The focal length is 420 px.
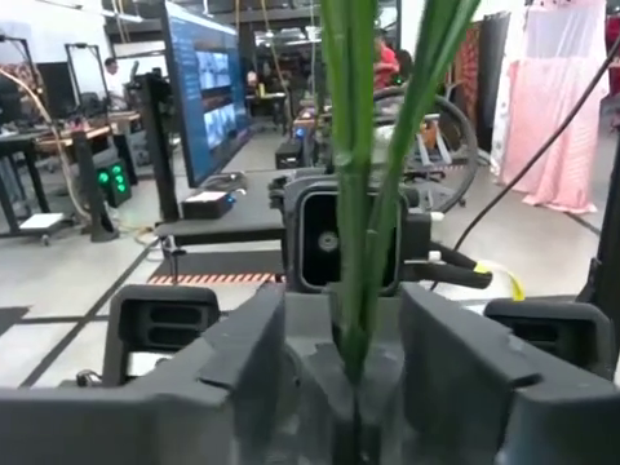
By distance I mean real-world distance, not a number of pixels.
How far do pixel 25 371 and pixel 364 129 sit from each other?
2774mm

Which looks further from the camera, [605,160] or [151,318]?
[605,160]

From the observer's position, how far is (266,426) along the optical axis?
0.275 ft

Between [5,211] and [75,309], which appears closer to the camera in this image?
[75,309]

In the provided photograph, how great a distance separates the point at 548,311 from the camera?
0.525ft

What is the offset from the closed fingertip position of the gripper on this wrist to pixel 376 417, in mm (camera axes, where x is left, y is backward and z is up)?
(-5, 22, -19)

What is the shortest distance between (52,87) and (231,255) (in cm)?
290.2

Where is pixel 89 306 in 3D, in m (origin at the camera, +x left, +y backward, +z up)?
(1.523, -2.849, -0.514)

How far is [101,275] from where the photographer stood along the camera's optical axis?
327.1cm

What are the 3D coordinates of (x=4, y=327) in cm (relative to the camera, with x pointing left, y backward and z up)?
(200.5, -268.1, -62.3)

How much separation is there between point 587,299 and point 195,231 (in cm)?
91.4

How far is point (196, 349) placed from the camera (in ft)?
0.228

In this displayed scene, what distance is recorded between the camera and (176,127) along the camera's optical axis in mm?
1005

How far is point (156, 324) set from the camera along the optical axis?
0.549 feet

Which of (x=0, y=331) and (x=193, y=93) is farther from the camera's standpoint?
(x=0, y=331)

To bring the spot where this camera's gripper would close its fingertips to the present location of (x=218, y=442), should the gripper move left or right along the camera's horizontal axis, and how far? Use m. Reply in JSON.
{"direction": "left", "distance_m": 0.021}

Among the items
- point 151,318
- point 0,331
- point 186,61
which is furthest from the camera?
point 0,331

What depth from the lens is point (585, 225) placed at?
3.534 metres

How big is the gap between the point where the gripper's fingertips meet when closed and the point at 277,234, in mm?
1044

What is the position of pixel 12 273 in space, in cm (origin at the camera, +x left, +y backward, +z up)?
(249.8, -343.6, -34.1)

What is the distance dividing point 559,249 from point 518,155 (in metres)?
1.352

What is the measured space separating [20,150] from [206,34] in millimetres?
3636

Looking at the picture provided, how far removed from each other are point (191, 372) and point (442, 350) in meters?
0.047

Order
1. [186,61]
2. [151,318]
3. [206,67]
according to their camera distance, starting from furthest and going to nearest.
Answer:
[206,67]
[186,61]
[151,318]

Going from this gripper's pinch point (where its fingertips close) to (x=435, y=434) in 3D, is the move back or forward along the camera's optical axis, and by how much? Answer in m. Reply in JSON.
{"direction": "back", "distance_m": 0.023}

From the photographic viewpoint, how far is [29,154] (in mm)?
4036

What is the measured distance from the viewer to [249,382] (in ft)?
0.227
